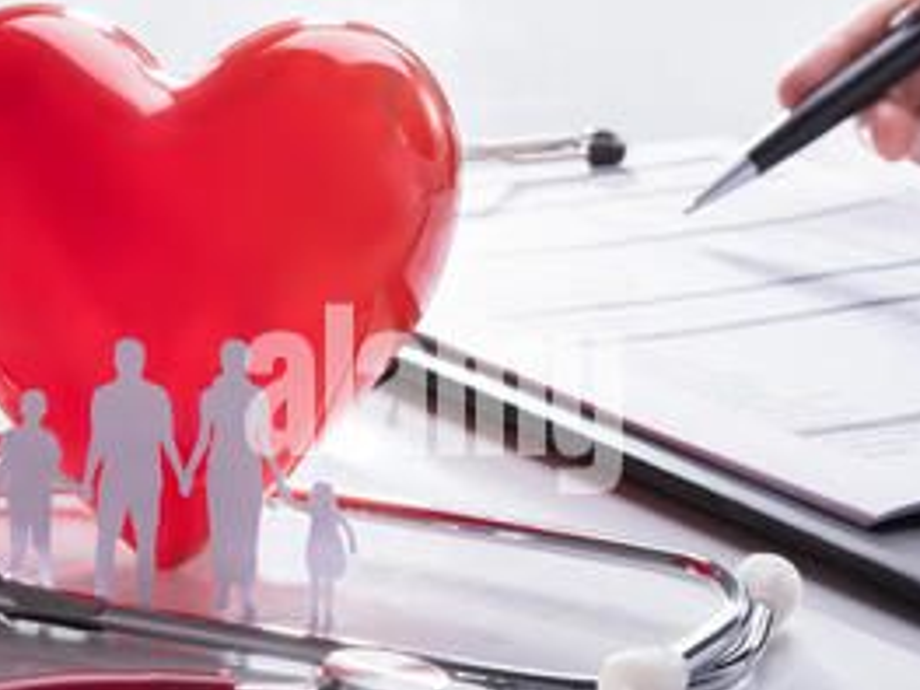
From end to end, how long is the paper cutout woman figure at (x=236, y=471)?
Answer: It's about 42 mm long.
I need the width of the paper cutout woman figure at (x=236, y=471).
Answer: 15 mm, roughly.
the depth at the paper family cutout at (x=141, y=485)?
Answer: Approximately 457 mm.
